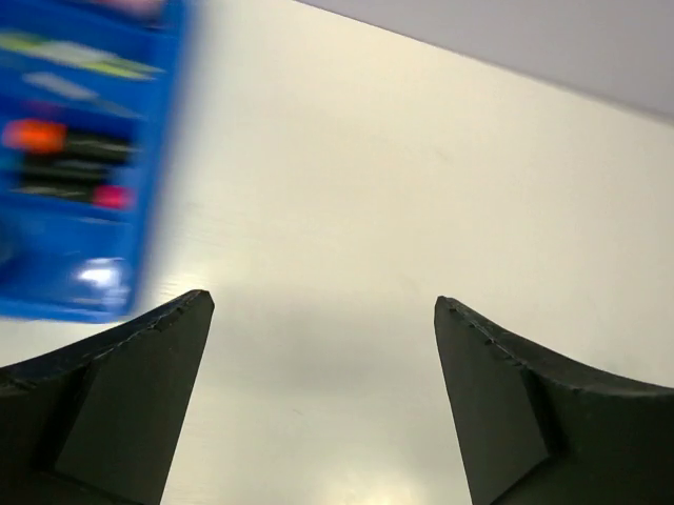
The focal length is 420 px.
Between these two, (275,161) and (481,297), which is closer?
(275,161)

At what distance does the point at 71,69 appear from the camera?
39.6 centimetres

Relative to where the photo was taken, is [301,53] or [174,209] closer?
[174,209]

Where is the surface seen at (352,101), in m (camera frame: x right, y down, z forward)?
(0.018, -0.182, 0.483)

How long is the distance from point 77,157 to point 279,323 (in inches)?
9.70

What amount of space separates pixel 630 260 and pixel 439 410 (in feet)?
1.177

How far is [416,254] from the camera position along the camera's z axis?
48.2cm

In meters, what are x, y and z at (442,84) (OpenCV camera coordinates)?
(0.135, -0.219, 0.523)

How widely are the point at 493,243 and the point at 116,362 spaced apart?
491 mm

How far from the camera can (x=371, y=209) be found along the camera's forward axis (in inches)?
18.60

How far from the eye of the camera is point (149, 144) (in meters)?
0.345

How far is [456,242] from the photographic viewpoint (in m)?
0.499

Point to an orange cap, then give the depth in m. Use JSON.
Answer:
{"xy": [36, 135], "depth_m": 0.367}

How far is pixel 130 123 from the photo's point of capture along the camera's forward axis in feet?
1.193

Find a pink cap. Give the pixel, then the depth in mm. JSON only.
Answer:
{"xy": [110, 196], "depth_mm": 380}

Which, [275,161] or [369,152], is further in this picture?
[369,152]

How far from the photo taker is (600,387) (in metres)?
0.066

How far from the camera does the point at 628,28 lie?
471 mm

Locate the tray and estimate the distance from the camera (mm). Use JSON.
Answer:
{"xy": [141, 179], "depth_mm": 337}

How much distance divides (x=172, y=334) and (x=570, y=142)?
61.6 cm
